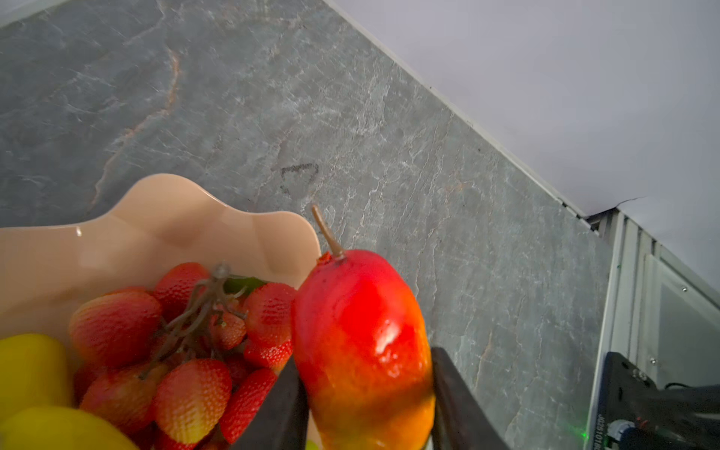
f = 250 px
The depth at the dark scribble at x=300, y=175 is 10.8 in.
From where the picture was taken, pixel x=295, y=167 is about 10.9 in away.
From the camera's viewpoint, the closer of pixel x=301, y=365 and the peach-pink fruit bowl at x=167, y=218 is pixel x=301, y=365.
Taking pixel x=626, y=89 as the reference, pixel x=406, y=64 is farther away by 4.1 in.
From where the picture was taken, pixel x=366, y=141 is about 12.4 in away.
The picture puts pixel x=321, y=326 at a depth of 2.8 in.
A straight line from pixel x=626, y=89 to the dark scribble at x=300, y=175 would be 16.4 in long.
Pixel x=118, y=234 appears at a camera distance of 6.9 in.
